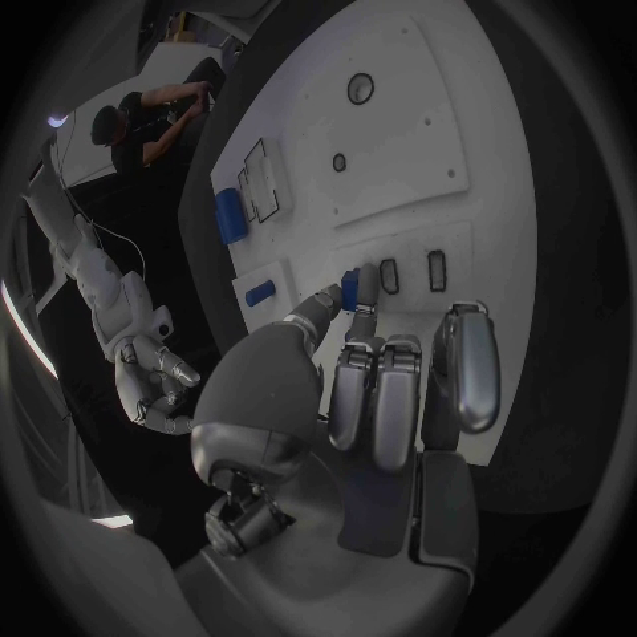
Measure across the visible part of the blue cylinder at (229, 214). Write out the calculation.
Actual size ≈ 6.3 cm
Edge pixels: (223, 189), (237, 241)
Apparent size = √((237 − 223)² + (241 − 189)²) = 54 px
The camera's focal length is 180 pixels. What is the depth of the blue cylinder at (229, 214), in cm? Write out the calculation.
Distance from the camera = focal length × actual size ÷ apparent size = 180 × 6.3 ÷ 54 = 21.0 cm
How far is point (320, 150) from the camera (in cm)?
13.2
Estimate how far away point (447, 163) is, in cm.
8.2
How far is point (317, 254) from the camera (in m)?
0.185
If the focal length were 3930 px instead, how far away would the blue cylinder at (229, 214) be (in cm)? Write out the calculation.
Distance from the camera = focal length × actual size ÷ apparent size = 3930 × 6.3 ÷ 54 = 458.5 cm
